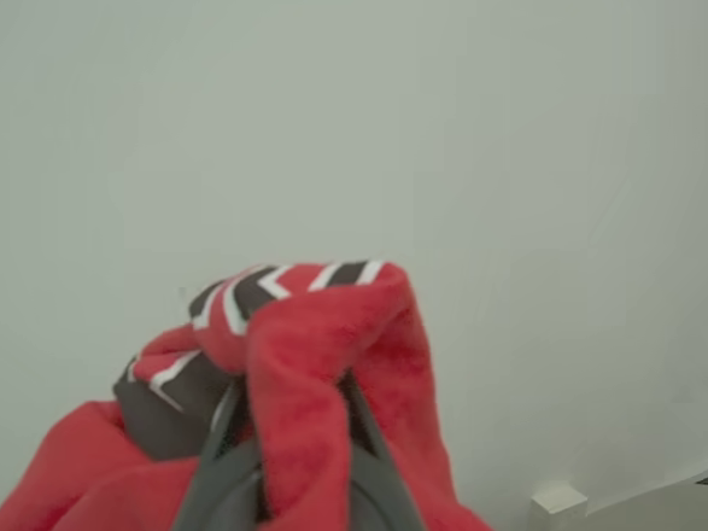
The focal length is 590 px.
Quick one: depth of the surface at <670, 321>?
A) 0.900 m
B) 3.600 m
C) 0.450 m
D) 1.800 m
A
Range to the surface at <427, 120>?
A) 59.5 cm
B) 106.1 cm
A
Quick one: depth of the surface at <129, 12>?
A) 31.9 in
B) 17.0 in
B
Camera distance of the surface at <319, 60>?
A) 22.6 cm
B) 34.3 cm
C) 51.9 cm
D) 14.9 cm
C
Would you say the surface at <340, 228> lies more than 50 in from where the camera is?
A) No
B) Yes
A
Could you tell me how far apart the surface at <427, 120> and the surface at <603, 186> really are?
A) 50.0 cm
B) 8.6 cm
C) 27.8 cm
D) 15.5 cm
C
